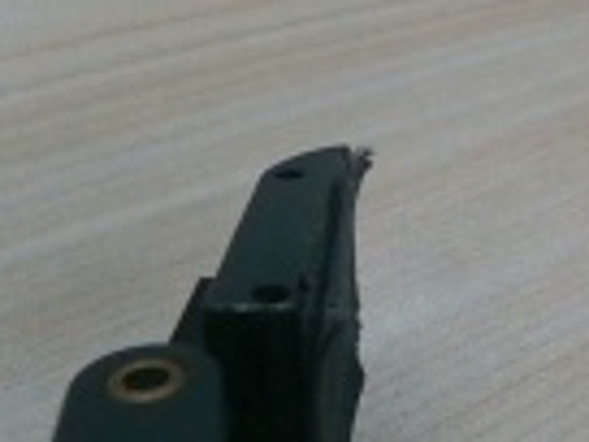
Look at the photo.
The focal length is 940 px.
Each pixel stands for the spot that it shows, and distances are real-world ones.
**Question:** What is the direct line distance between the spot at (x=10, y=335) and the spot at (x=288, y=201)? Tell me briefly.
**Answer:** Looks like 54 millimeters.

**Question:** Tell me how far into the scene the spot at (x=313, y=418) sits, measured from the camera. Tell me briefly.
**Answer:** It's about 76 millimeters away.

**Question:** Guess how far the spot at (x=266, y=97) is from the lens. Tell me briefly.
**Answer:** I'd say 159 millimeters.

**Question:** I'd like the distance from the camera to the spot at (x=586, y=136). Tell me briefly.
**Answer:** Somewhere near 168 millimeters.

